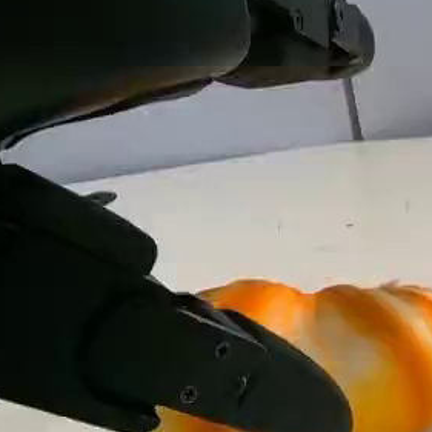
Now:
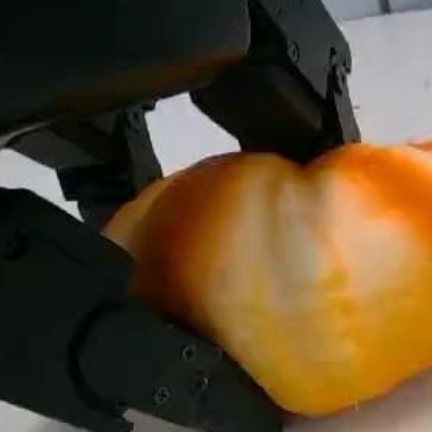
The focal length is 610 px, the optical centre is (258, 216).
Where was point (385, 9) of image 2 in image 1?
[357, 137]
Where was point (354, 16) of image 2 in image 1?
[329, 140]
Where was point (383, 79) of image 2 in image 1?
[366, 200]
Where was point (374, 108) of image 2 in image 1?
[363, 226]
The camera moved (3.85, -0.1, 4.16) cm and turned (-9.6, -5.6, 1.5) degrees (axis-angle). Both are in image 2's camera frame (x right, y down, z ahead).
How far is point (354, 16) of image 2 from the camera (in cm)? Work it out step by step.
In image 1: (329, 140)
Lens distortion: small
Corrected for the turn = (329, 140) rotated by (9.6, 5.6, -1.5) degrees = (391, 28)
Parallax in x = 391 − 354 = 37 px
Pixels from centre = 391 − 258 = 133 px
Depth = (focal length × move right − pixels from centre × move ahead) ÷ parallax = (610 × 3.85 − 133 × 4.16) ÷ 37 = (2348.5 − 553.28) ÷ 37 = 1795.22 ÷ 37 = 48.5 cm
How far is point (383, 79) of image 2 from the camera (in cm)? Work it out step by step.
In image 1: (366, 200)
Lens distortion: small
Corrected for the turn = (366, 200) rotated by (9.6, 5.6, -1.5) degrees = (430, 91)
Parallax in x = 430 − 383 = 47 px
Pixels from centre = 430 − 258 = 172 px
Depth = (focal length × move right − pixels from centre × move ahead) ÷ parallax = (610 × 3.85 − 172 × 4.16) ÷ 47 = (2348.5 − 715.52) ÷ 47 = 1632.98 ÷ 47 = 34.7 cm
